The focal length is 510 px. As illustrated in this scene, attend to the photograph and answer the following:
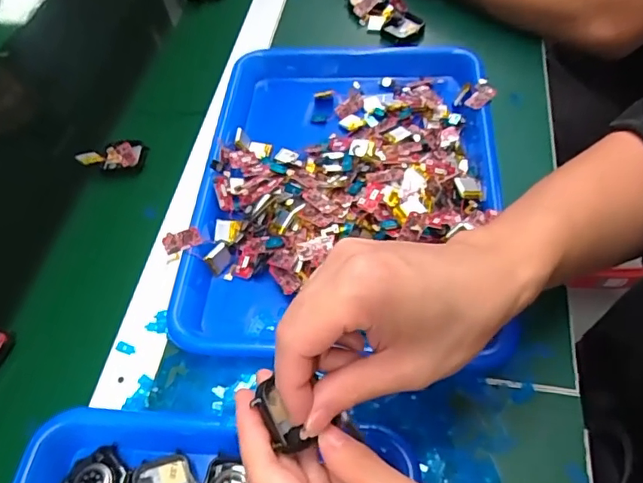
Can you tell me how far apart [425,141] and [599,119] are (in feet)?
1.404

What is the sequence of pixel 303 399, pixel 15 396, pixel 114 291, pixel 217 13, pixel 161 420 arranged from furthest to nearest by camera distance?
1. pixel 217 13
2. pixel 114 291
3. pixel 15 396
4. pixel 161 420
5. pixel 303 399

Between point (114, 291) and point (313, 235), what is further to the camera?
point (114, 291)

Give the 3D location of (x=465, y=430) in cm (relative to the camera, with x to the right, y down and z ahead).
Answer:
(9.7, 12.7, 34.4)

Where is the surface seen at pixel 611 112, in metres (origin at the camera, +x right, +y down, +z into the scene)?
(0.411, -0.182, 0.722)

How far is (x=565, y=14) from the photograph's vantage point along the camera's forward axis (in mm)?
498

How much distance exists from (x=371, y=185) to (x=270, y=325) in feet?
0.438

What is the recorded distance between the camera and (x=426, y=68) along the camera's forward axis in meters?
0.519

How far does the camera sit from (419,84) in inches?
20.10

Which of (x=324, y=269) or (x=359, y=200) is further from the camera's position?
(x=359, y=200)

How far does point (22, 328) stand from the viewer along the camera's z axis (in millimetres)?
411

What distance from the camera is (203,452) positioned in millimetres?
338

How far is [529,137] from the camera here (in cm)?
63.6

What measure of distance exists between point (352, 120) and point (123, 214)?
0.229 m

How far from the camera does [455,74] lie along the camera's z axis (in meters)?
0.516

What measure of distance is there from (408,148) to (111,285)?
0.930ft

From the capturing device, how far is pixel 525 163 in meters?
0.655

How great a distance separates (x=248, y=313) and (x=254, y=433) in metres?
0.164

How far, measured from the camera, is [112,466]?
13.15 inches

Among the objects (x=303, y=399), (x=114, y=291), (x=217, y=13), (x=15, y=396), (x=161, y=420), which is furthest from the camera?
(x=217, y=13)

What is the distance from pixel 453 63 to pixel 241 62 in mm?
214

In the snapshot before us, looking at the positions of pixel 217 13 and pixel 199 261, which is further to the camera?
pixel 217 13

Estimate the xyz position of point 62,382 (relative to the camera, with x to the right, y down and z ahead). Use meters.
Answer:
(-0.207, 0.112, 0.407)
